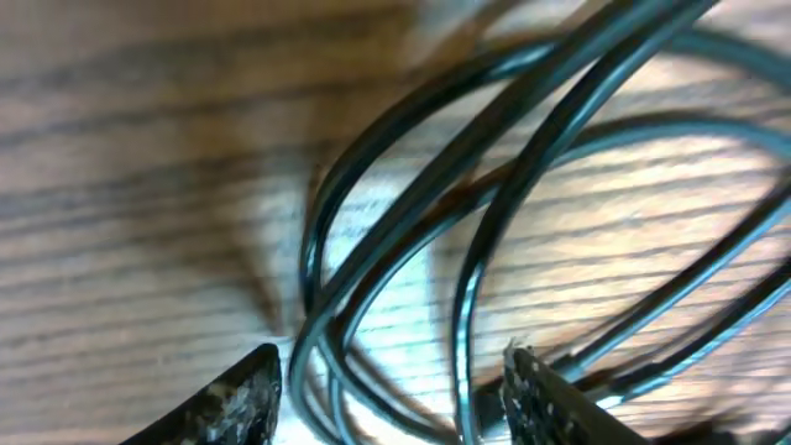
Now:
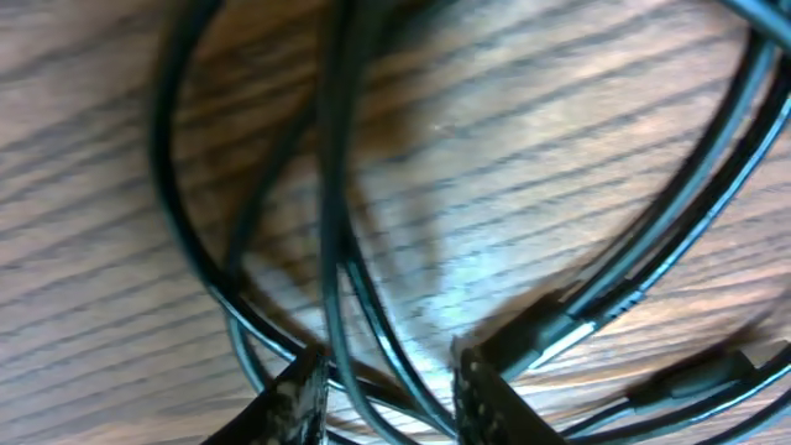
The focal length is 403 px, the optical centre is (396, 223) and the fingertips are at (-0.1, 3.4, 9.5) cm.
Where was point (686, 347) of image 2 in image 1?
[659, 423]
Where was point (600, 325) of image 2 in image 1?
[625, 399]
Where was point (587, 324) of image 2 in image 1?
[612, 397]
